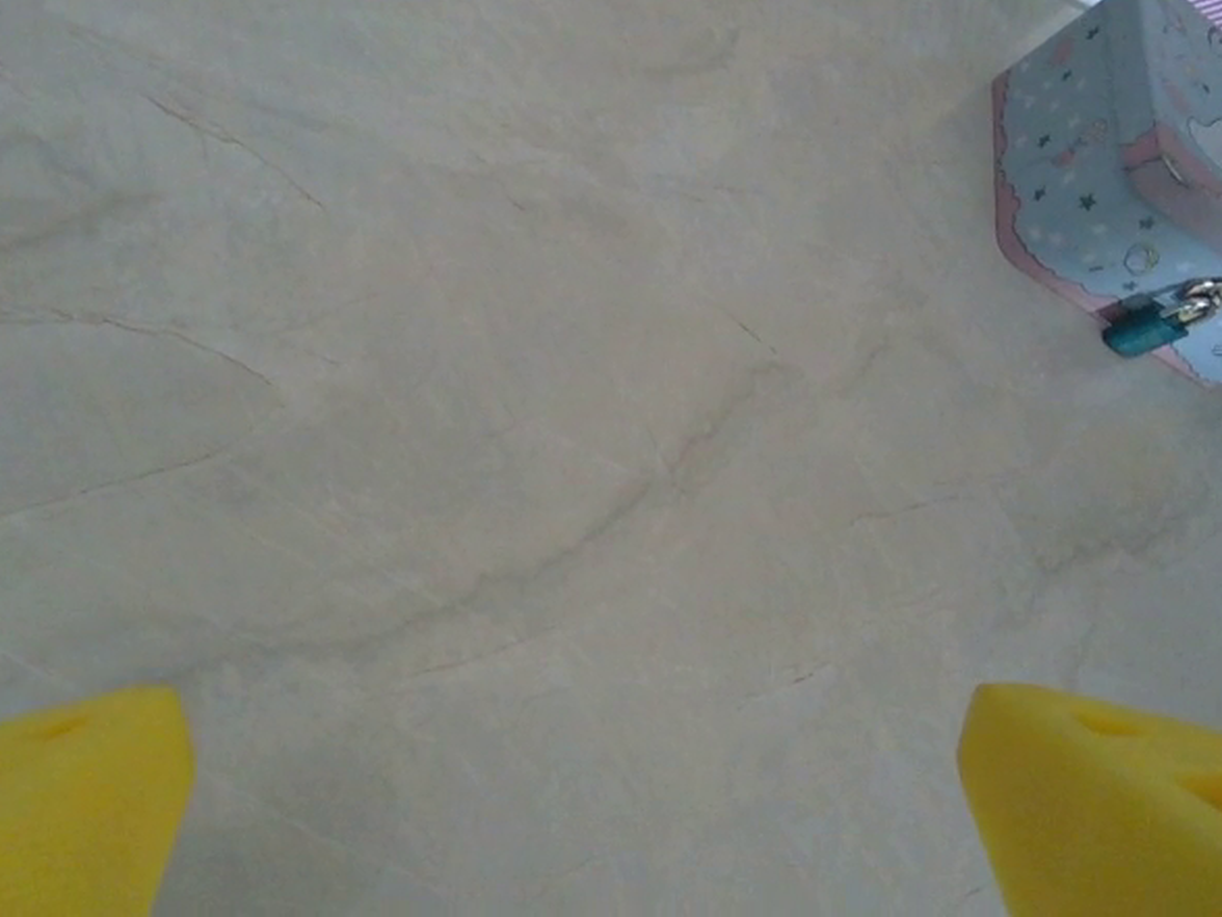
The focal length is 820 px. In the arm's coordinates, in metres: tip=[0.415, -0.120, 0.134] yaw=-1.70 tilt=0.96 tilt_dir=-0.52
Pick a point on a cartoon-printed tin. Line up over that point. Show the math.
Cartoon-printed tin: pixel (1123, 115)
Going straight down, the gripper lands at: (339, 751)
Offset right in the picture ~ 0.283 m
Offset up in the picture ~ 0.245 m
Picture right, in the arm's axes = (cos(yaw), sin(yaw)) = (cos(-1.70), sin(-1.70)) = (-0.129, -0.992)
Picture up, in the arm's axes = (-sin(yaw), cos(yaw)) = (0.992, -0.129)
Move = offset right * picture right + offset up * picture up = 0.283 * (-0.129, -0.992) + 0.245 * (0.992, -0.129) = (0.207, -0.312) m
Goal = tip + move = (0.415, -0.120) + (0.207, -0.312) = (0.622, -0.432) m
Length of the move = sqrt(0.207**2 + (-0.312)**2) = 0.374 m
Lined up to begin with (within 0.02 m)? 0.374 >= 0.02, so no
